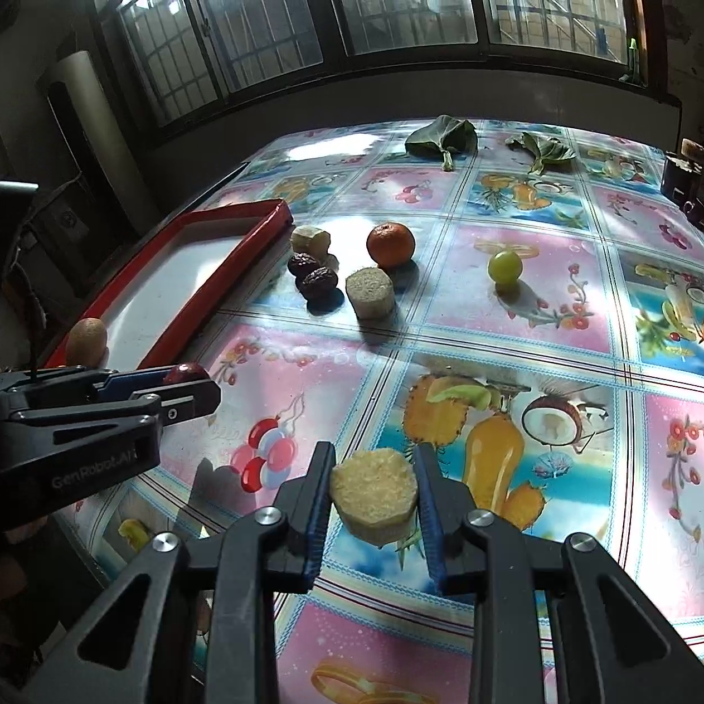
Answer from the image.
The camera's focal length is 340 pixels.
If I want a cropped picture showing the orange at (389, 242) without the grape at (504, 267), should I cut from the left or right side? right
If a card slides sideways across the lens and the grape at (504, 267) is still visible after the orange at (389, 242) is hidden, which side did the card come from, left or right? left
